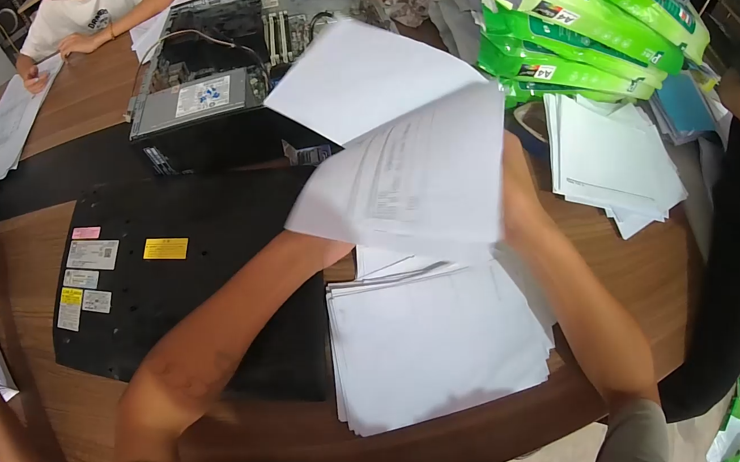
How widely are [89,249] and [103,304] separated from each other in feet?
0.278

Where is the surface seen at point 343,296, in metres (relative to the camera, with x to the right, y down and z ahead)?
(-0.028, 0.069, 0.362)

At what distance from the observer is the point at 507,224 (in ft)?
1.021

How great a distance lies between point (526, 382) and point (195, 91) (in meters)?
0.518

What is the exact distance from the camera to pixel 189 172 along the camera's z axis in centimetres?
39.6

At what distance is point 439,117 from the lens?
27.2cm

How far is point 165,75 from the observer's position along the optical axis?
0.454 m

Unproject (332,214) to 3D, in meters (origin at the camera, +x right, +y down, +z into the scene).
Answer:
(-0.027, -0.012, 0.255)

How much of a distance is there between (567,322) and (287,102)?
0.381 metres

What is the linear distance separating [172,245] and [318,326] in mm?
192

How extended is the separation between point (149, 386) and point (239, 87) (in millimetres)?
340

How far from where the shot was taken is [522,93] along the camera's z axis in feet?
1.494

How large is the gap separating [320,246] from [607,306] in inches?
11.25

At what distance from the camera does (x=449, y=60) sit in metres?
0.330

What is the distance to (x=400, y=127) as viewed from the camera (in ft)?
0.923

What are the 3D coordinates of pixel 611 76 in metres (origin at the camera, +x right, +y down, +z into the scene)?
(0.387, -0.236, 0.412)

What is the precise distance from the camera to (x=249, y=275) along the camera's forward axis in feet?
0.958

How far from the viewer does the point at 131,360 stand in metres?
0.308
